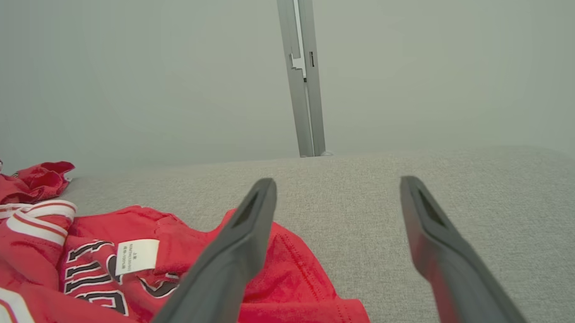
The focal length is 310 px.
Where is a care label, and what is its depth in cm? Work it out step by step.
Pixel: (137, 252)
Endpoints: (117, 259), (157, 252)
Apparent size = sqrt((157 - 117)**2 + (259 - 252)**2) = 41 px
True size ~ 3.1 cm
Distance from the camera = focal length * true size / apparent size = 310 * 3.1 / 41 = 23.4 cm
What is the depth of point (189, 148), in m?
0.80
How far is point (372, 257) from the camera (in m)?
0.29
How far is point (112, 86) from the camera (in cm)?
73.0
